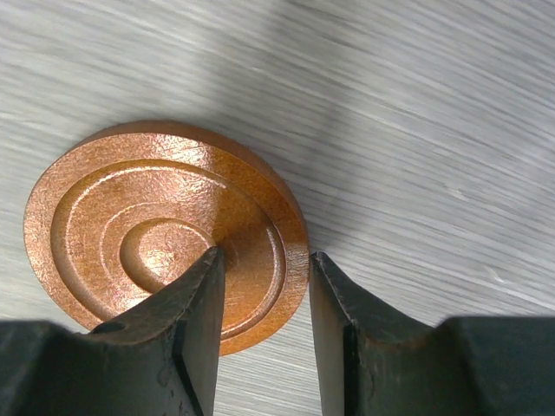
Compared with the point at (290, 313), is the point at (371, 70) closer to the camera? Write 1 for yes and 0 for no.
1
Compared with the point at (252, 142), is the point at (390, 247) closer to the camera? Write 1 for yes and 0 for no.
0
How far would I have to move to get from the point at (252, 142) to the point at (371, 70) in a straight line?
45 millimeters
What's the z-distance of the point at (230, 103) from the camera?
124 millimeters
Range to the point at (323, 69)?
118 millimeters
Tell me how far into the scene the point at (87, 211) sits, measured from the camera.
134 millimeters
